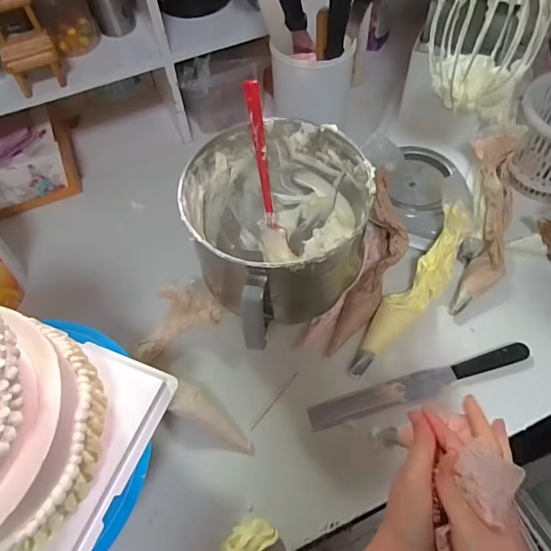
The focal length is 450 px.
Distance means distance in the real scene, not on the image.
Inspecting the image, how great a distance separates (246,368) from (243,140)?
1.030ft

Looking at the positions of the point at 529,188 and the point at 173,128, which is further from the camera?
the point at 173,128

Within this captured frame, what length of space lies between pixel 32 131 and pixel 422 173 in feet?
2.216

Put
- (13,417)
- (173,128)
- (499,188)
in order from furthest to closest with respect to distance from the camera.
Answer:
(173,128) → (499,188) → (13,417)

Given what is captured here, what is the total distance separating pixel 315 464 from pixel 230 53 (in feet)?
2.178

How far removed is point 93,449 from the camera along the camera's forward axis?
409 millimetres

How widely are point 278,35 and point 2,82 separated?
1.509ft

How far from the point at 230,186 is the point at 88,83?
1.023 ft

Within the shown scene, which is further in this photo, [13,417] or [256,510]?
[256,510]

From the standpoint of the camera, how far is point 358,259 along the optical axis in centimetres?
59.5

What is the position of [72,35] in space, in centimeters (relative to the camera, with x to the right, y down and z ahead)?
(-33.0, -39.0, 73.5)

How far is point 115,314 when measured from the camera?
73.7 centimetres

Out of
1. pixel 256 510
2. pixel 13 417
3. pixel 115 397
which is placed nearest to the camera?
pixel 13 417

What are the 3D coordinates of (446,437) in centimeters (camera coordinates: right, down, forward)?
(14.5, 13.8, 38.4)

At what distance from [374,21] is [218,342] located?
0.787 m

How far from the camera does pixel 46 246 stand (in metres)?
0.753

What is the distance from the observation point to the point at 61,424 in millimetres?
377

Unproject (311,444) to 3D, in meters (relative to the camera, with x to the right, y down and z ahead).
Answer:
(0.047, 0.216, 0.578)

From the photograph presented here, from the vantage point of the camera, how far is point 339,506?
1.781 feet

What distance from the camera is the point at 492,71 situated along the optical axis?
52.5 cm

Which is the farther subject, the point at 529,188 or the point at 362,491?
the point at 529,188

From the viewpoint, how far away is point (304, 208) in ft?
2.287

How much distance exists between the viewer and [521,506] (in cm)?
95.4
